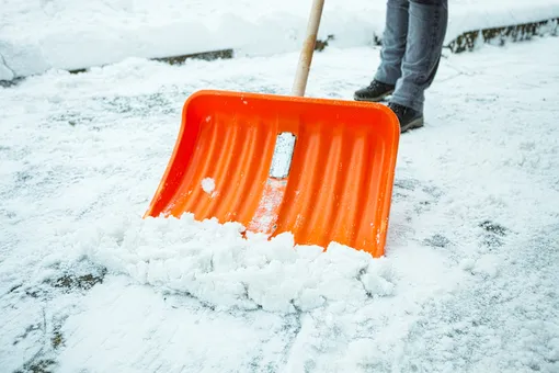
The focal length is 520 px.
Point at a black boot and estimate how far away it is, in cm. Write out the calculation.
Position in the image: (374, 91)
Opposite edges: (353, 97), (394, 87)
Size in pixels = sqrt((394 - 353)**2 + (97 - 87)**2) = 42 px
Actual size ~ 17.2 cm
Depth = focal length * actual size / size in pixels = 520 * 17.2 / 42 = 213.0 cm
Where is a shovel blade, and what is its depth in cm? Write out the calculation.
Position in the image: (309, 180)
Opposite edges: (173, 156), (392, 178)
Size in pixels = sqrt((392 - 173)**2 + (178 - 156)**2) = 220 px
Actual size ~ 55.8 cm
Depth = focal length * actual size / size in pixels = 520 * 55.8 / 220 = 131.9 cm
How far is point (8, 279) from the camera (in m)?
1.120
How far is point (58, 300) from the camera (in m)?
1.072
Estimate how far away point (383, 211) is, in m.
1.189
